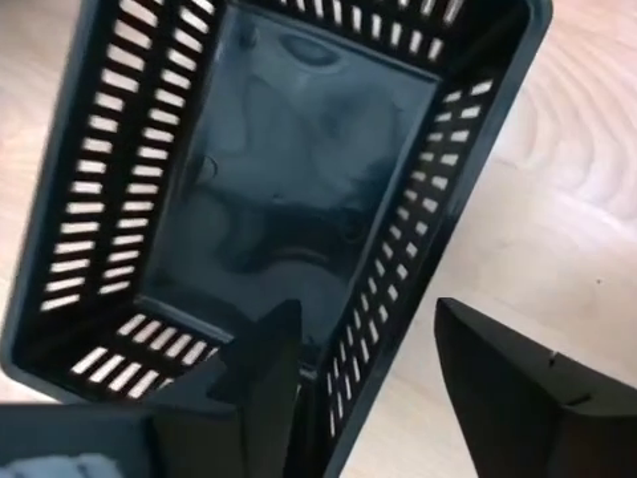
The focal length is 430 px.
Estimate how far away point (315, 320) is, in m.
0.17
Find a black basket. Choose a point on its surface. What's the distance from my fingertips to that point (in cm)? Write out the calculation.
Where the fingertips would meet: pixel (367, 314), depth ≈ 10.9 cm
Black basket: pixel (278, 125), depth ≈ 16.0 cm
Ahead = object depth − fingertip depth = 16.0 − 10.9 = 5.1 cm
Right of the fingertips ≈ -2.8 cm
Down from the fingertips ≈ -6.2 cm
Total distance = √(ahead² + right² + down²) = √(5.1² + (-2.8)² + (-6.2)²) = 8.5 cm
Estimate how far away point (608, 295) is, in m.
0.16
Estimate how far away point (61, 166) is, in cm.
11.6
